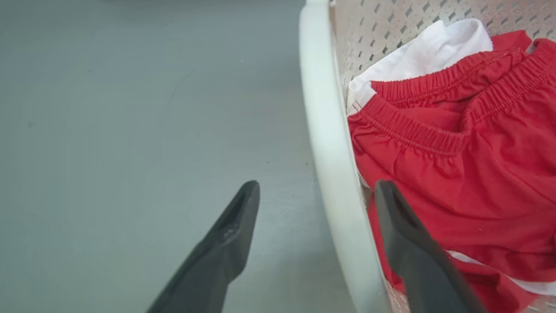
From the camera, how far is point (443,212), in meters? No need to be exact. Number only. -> 0.16
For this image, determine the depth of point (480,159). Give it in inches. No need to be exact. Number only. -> 6
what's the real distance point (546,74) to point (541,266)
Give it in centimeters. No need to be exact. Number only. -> 11
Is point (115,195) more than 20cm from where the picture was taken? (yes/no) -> yes
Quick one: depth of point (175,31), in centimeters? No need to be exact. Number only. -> 31
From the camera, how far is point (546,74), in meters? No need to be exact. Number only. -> 0.15
